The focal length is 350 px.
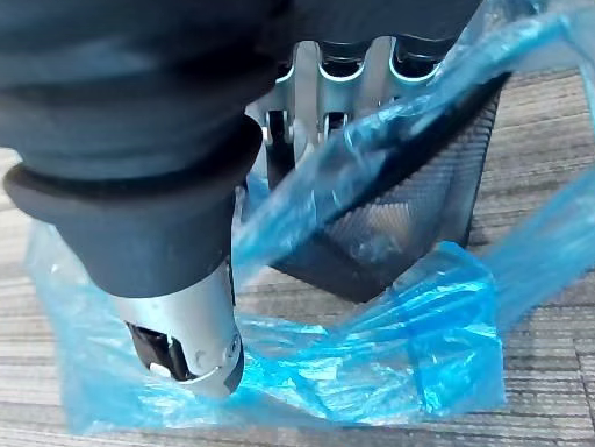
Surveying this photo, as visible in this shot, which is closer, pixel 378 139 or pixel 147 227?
pixel 147 227

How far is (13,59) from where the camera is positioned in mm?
40

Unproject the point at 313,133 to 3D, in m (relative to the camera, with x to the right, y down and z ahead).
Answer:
(0.006, -0.035, 0.137)

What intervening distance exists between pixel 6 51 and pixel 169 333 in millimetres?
61

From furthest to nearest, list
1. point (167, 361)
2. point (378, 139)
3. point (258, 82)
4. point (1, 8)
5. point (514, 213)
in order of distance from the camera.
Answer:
point (514, 213) → point (378, 139) → point (167, 361) → point (258, 82) → point (1, 8)

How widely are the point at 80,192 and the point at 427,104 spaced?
0.116m

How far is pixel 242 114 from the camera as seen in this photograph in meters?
0.062

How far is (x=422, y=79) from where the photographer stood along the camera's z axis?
0.117m

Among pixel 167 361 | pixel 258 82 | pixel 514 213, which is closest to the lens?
pixel 258 82

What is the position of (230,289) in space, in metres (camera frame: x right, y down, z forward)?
(-0.017, 0.016, 0.088)

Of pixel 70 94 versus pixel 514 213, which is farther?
pixel 514 213

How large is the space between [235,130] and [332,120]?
79 millimetres

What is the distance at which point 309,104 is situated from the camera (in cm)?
12.6

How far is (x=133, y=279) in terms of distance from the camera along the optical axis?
6.7cm

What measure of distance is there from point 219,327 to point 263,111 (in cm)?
7.7

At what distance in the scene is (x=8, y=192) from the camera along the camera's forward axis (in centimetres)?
5.4

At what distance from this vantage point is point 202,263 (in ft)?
0.237

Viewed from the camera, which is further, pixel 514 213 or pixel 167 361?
pixel 514 213

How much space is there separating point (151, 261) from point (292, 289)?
34.8cm

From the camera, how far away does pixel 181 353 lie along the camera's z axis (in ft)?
0.270

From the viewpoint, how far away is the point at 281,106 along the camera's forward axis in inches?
4.95

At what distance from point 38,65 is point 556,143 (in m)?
0.435

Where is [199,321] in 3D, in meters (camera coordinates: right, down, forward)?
(-0.023, 0.023, 0.082)
